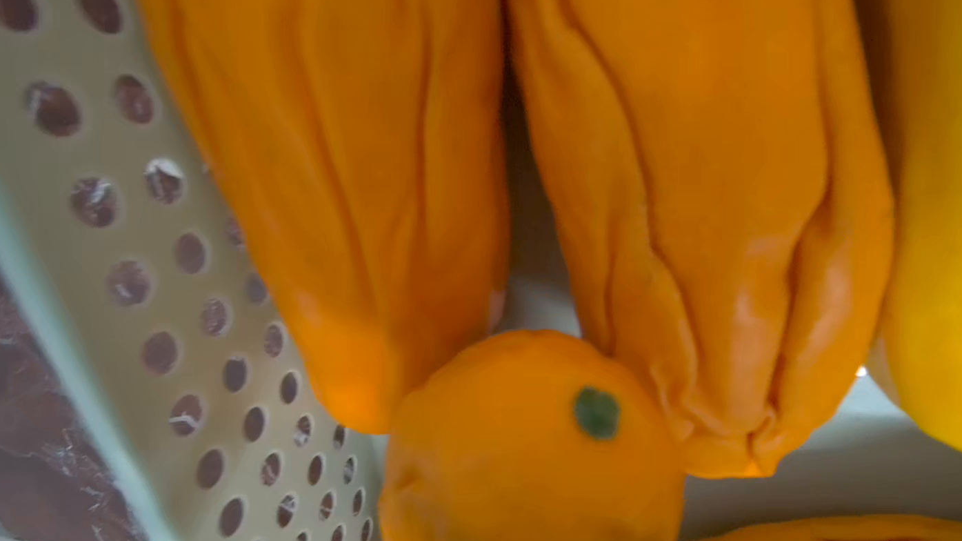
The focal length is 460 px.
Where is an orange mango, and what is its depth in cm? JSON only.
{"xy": [525, 493], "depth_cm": 7.0}
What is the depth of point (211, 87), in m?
0.082
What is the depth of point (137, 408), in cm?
9.5
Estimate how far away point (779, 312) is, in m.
0.077
